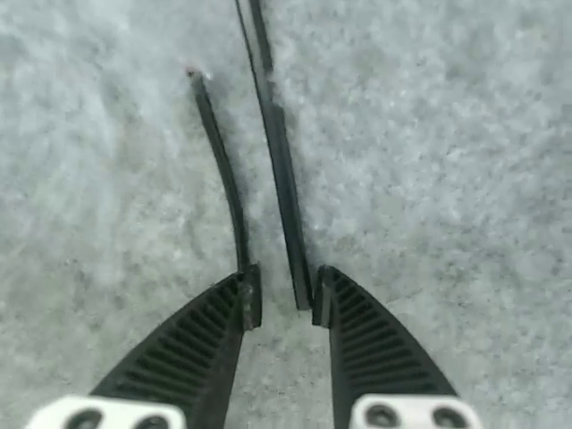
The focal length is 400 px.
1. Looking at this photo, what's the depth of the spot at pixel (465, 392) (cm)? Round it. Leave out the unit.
15
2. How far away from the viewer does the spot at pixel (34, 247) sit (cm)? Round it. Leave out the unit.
13
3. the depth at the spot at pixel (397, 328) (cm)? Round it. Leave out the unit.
10
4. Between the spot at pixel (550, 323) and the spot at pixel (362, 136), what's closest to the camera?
spot at pixel (362, 136)
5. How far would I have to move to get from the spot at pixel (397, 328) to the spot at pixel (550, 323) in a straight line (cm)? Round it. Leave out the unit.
8
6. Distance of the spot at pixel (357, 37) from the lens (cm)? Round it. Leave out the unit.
10
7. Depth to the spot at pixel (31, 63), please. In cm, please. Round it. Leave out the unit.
10
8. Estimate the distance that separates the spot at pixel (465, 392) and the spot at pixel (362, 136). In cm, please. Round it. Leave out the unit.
11
